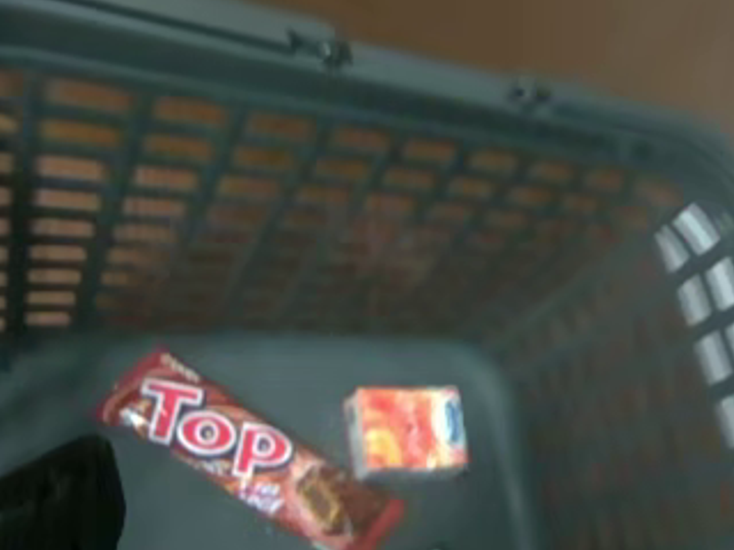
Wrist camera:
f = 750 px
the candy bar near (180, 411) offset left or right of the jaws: 16.1 centimetres to the left
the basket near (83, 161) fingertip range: 25.5 centimetres
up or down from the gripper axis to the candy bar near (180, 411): down
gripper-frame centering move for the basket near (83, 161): 15.1 centimetres to the left, 3.7 centimetres down
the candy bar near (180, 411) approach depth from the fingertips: 25.4 centimetres
